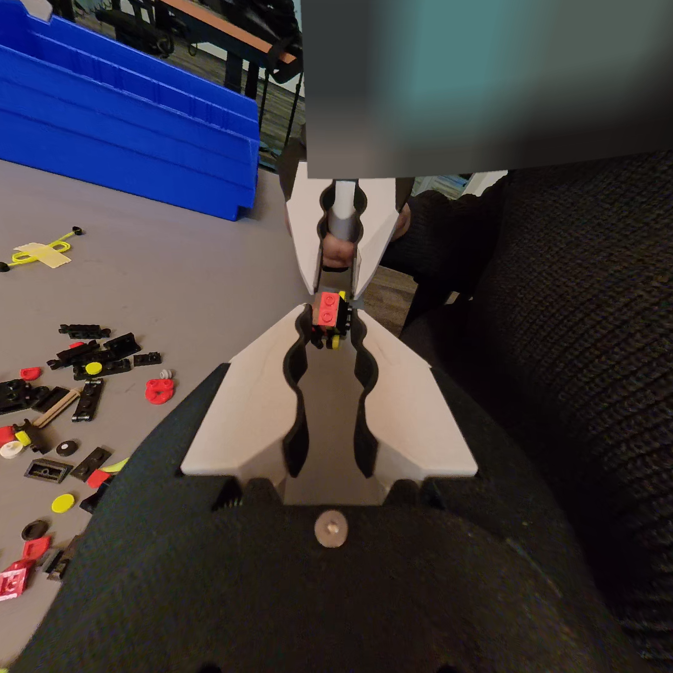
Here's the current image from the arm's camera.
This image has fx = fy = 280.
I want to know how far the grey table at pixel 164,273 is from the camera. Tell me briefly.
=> The distance from the camera to the grey table at pixel 164,273 is 26.6 cm.
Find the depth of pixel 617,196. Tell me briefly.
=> The camera is separated from pixel 617,196 by 13.9 cm.
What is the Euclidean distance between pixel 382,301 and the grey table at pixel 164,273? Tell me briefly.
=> From pixel 382,301 to the grey table at pixel 164,273 it is 145.8 cm.
